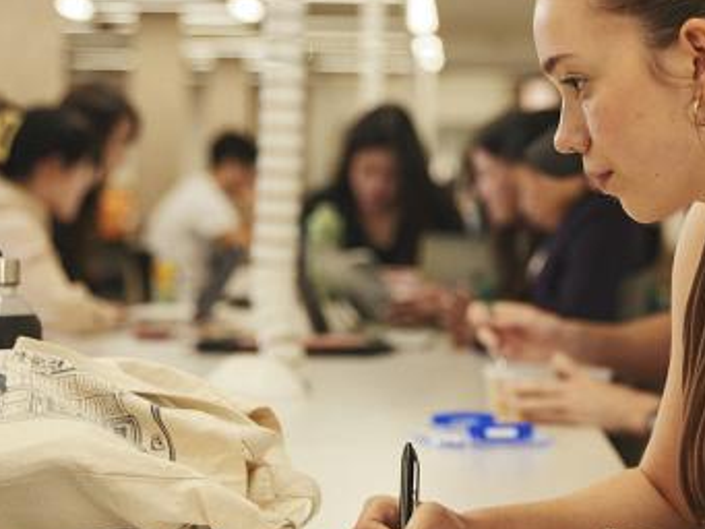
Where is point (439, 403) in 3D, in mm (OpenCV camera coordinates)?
(164, 263, 3079)

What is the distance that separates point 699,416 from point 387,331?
3.42m

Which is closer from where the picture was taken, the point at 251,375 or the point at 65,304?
the point at 251,375

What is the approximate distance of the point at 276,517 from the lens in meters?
1.49

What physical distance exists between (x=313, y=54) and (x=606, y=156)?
20282 millimetres

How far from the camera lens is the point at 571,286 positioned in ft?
11.5

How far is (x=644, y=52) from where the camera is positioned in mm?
1388

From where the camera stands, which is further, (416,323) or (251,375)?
(416,323)

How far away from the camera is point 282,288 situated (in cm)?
322

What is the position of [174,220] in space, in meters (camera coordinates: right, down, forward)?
(-0.95, -0.24, 8.88)

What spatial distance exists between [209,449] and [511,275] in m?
3.14

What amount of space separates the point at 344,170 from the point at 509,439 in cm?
358

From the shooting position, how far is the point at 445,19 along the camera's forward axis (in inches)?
616

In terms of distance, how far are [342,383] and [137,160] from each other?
11.4m

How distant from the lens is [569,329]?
122 inches

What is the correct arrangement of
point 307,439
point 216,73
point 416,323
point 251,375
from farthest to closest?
point 216,73
point 416,323
point 251,375
point 307,439

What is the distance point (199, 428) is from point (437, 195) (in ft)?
14.9

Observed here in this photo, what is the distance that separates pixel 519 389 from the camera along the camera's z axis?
8.52 feet

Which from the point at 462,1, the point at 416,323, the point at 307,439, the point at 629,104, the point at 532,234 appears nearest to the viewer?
the point at 629,104

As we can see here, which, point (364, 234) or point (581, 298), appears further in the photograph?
point (364, 234)

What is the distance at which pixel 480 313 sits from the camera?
3006 mm

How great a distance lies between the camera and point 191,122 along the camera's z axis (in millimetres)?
28065

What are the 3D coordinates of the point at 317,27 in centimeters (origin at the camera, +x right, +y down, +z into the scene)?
(-38, -255, 1758)
